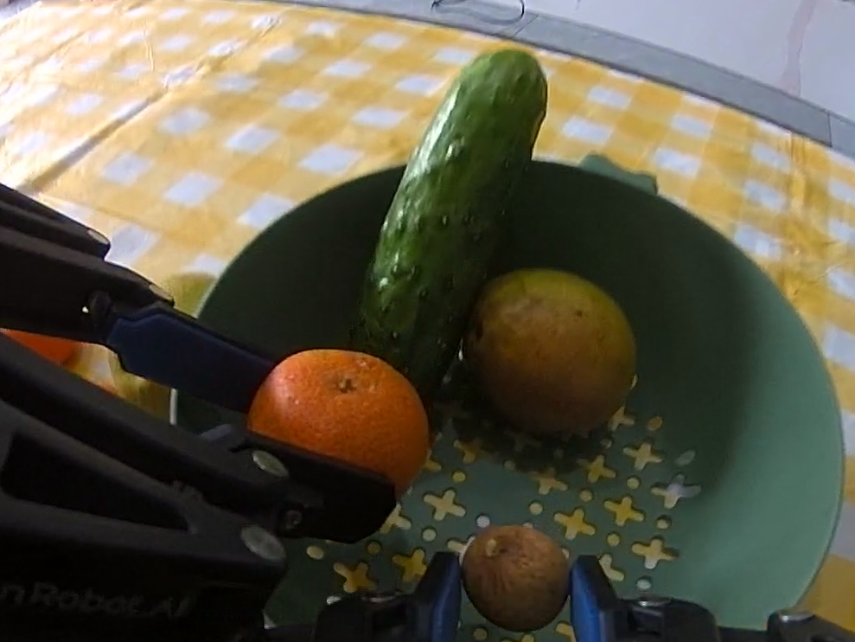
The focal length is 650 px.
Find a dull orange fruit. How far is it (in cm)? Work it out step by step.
Pixel: (342, 406)
Opposite edges: (270, 374), (429, 444)
Size in the image = √((429 − 270)² + (444 − 374)²) = 174 px
Actual size ≈ 4.4 cm
Distance from the camera = focal length × actual size ÷ size in the image = 650 × 4.4 ÷ 174 = 16.4 cm
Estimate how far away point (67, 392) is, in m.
0.08
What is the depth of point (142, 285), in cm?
13.4
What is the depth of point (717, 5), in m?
1.28
